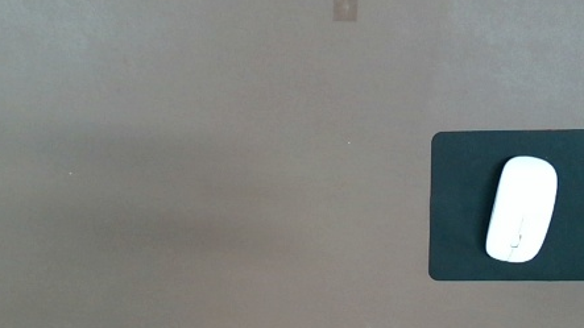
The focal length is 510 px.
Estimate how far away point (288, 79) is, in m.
0.527
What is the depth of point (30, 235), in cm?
58.1
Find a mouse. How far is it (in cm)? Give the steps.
Position in the image: (527, 189)
Edges: (511, 261), (534, 157)
Apparent span = sqrt((534 - 511)**2 + (261 - 157)**2) = 107 px
Actual span ~ 10.9 cm
Distance = focal length * actual span / apparent span = 510 * 10.9 / 107 = 52.0 cm
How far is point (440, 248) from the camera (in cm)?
55.0
